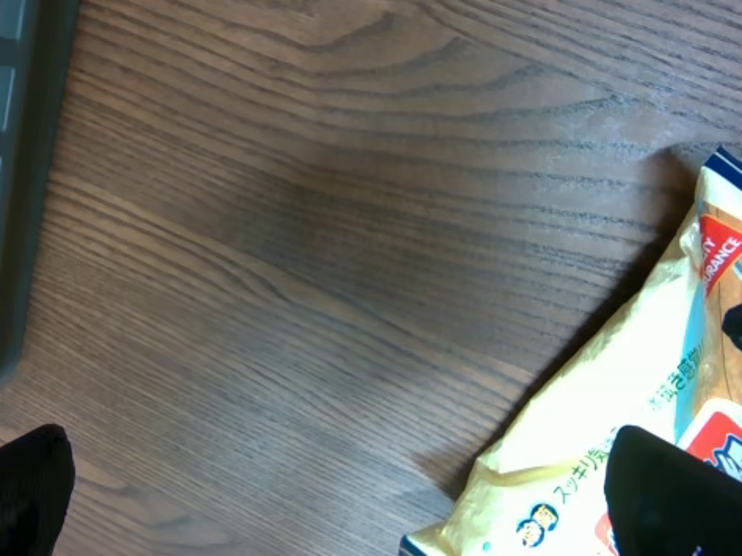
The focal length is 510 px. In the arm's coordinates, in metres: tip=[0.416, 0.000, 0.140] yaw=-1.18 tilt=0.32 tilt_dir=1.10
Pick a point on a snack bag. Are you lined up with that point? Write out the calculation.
Snack bag: at (698, 368)
Where the gripper would land: (394, 282)
Error right in the image ≈ 0.116 m
Error up in the image ≈ -0.018 m
Image right, in the arm's axes = (cos(yaw), sin(yaw)) = (cos(-1.18), sin(-1.18)) = (0.381, -0.925)
Image up, in the arm's axes = (-sin(yaw), cos(yaw)) = (0.925, 0.381)
Move = error right × image right + error up × image up = 0.116 × (0.381, -0.925) + (-0.018) × (0.925, 0.381) = (0.028, -0.114) m
Target = tip + move = (0.416, 0.000) + (0.028, -0.114) = (0.444, -0.114) m
Distance to move = √(0.028² + (-0.114)²) = 0.117 m
Lined up (within 0.02 m)? 0.117 ≥ 0.02, so no
